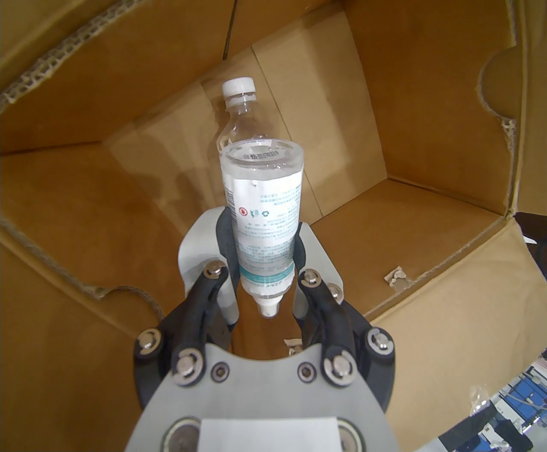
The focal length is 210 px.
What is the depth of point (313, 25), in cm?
20.2
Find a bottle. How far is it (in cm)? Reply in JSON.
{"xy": [263, 170], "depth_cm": 8.7}
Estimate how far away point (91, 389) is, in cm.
8.2
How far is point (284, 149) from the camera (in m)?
0.100
